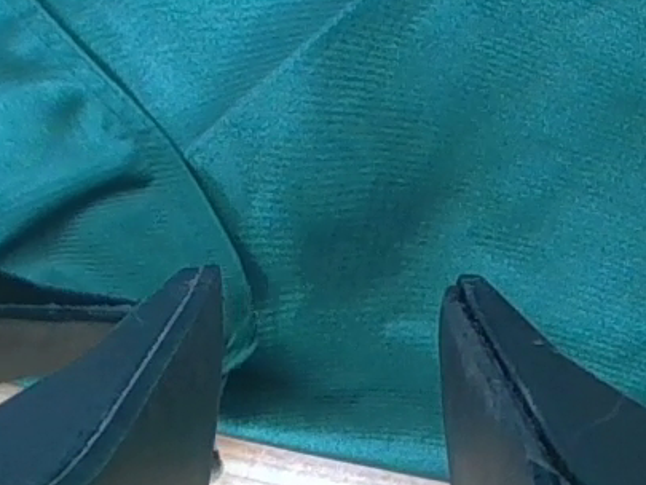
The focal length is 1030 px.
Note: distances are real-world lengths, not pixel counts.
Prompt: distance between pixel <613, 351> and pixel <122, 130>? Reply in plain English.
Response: The straight-line distance between pixel <613, 351> and pixel <122, 130> is 14.5 cm.

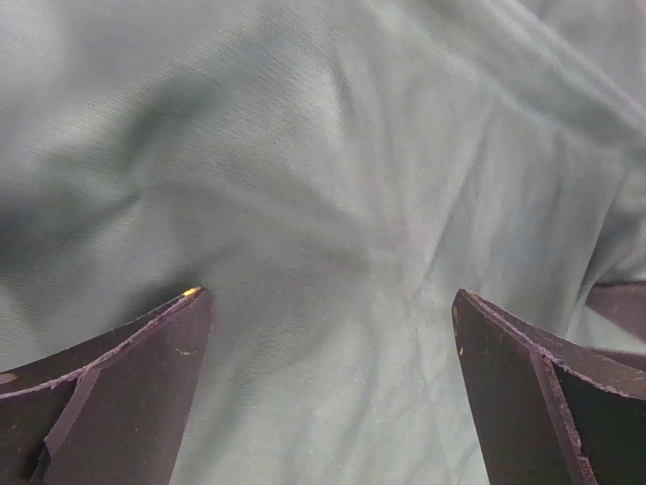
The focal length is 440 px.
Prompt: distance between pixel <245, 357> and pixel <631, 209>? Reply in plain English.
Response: The straight-line distance between pixel <245, 357> and pixel <631, 209> is 24.6 cm.

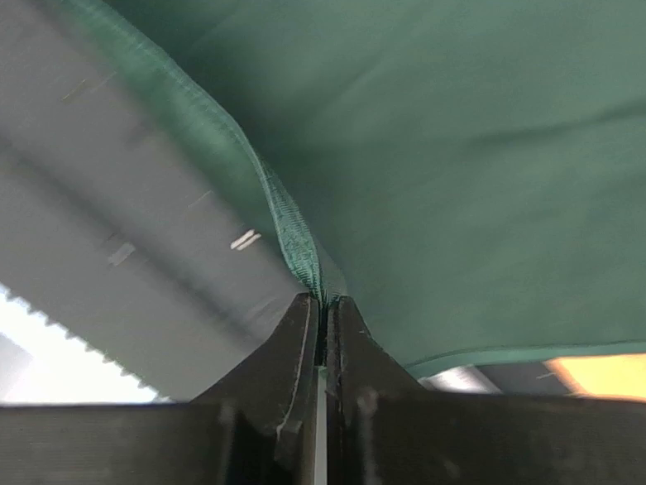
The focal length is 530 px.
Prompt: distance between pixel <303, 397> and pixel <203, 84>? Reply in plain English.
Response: The straight-line distance between pixel <303, 397> and pixel <203, 84> is 17.0 cm.

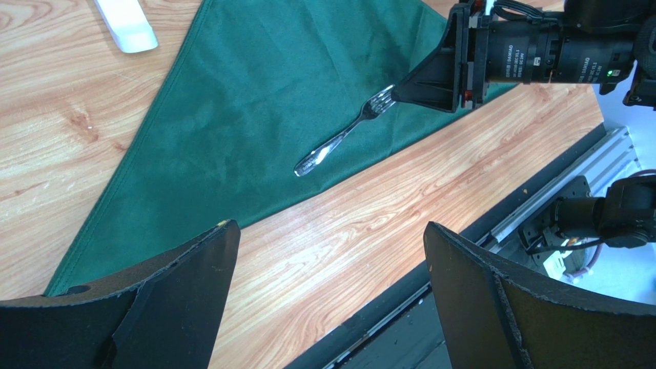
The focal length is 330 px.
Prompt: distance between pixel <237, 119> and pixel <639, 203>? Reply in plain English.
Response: The straight-line distance between pixel <237, 119> and pixel <639, 203> is 49.3 cm.

